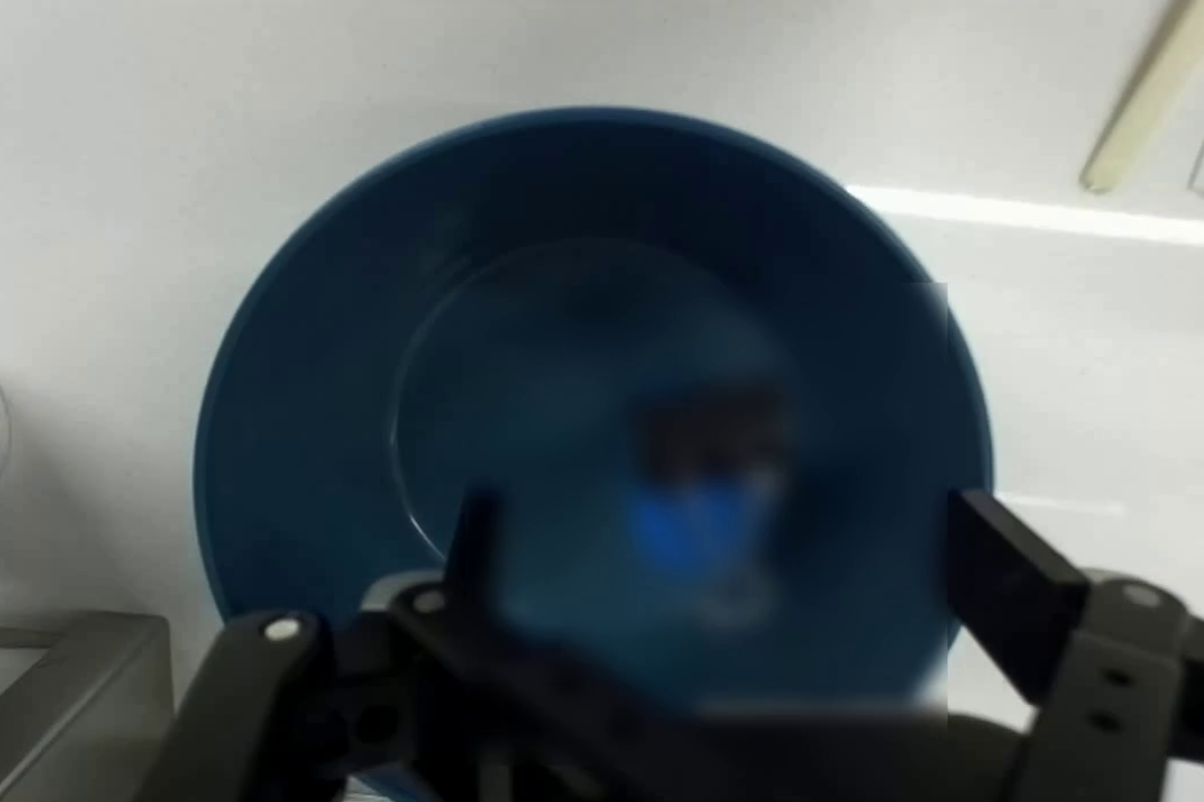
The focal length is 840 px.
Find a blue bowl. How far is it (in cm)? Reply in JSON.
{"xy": [586, 259], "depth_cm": 22.9}
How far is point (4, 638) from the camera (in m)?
0.27
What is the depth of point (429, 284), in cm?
22.1
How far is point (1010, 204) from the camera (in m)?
0.23
